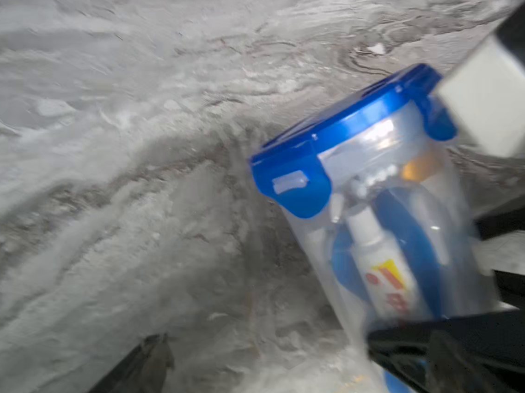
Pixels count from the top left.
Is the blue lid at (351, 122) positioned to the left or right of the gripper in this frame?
Right, that's it.
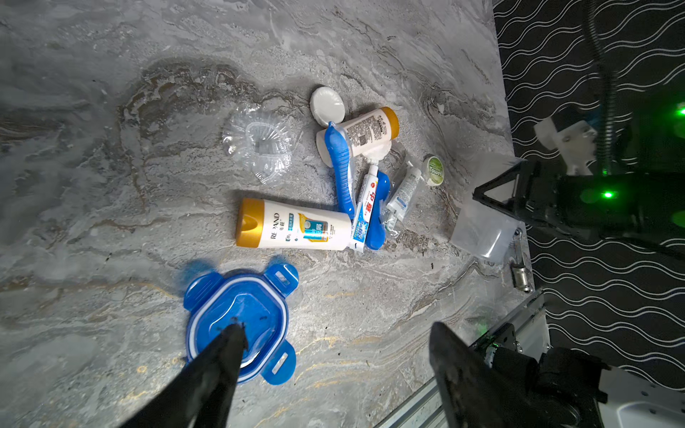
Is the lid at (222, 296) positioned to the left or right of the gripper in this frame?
Left, that's it.
